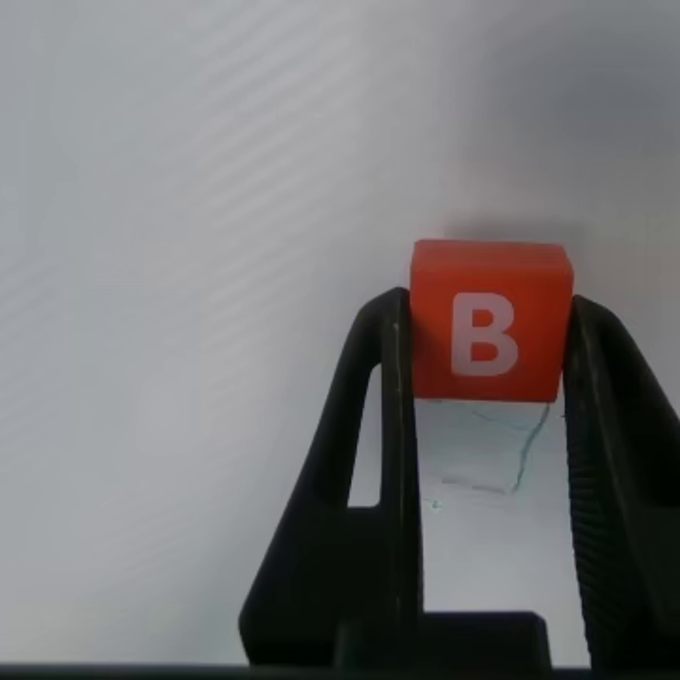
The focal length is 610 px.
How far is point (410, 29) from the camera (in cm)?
13.1
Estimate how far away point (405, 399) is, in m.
0.098
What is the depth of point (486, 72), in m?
0.135
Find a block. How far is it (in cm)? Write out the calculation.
Pixel: (490, 286)
Edges: (487, 400), (493, 243)
Size in the image = sqrt((493 - 487)^2 + (400 - 243)^2) = 157 px
Actual size ≈ 3.1 cm
Depth = focal length * actual size / size in the image = 610 * 3.1 / 157 = 12.0 cm
